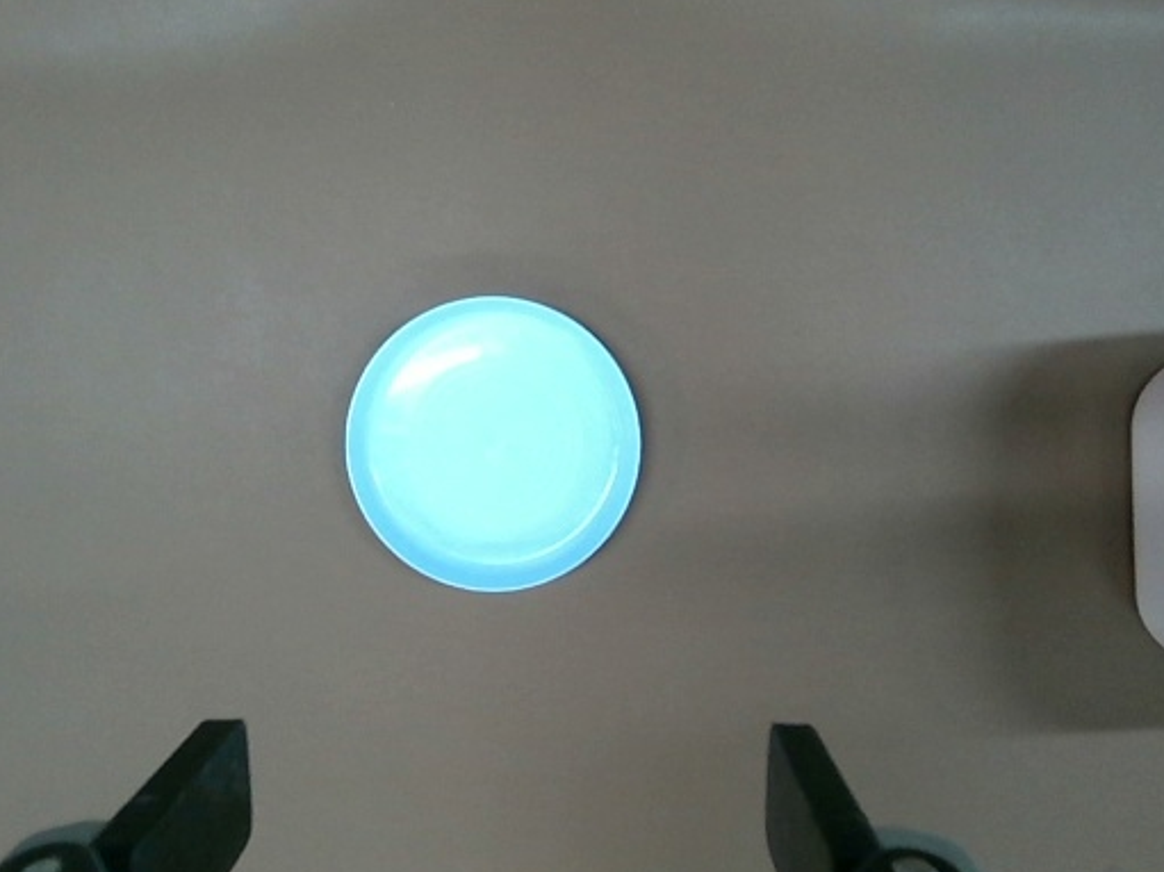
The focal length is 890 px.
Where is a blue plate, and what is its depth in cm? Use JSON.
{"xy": [495, 445], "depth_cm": 56.5}
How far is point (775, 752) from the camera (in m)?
0.143
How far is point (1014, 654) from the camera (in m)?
0.571
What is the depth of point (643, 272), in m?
0.560
